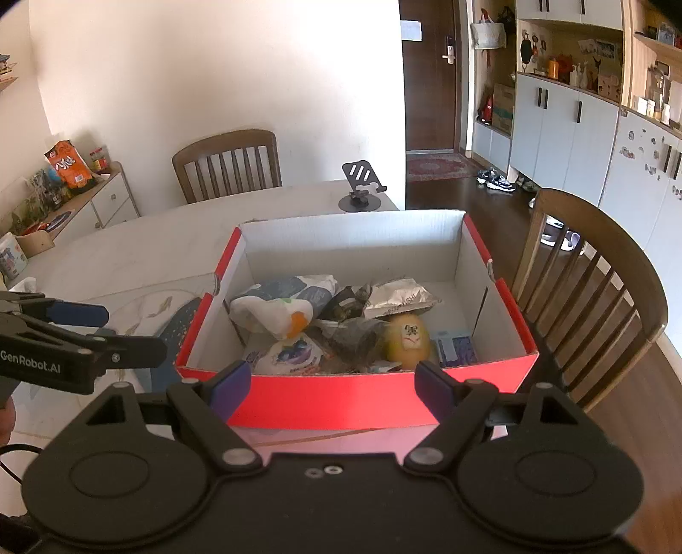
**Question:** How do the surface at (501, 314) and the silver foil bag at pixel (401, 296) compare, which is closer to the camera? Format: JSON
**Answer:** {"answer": "surface at (501, 314)"}

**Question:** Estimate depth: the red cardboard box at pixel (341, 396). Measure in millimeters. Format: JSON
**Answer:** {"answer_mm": 227}

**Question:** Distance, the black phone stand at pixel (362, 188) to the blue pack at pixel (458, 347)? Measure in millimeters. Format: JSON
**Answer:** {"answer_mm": 346}

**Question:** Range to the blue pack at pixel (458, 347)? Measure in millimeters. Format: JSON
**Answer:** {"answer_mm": 318}

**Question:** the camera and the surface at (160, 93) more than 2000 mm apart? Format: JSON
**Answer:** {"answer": false}

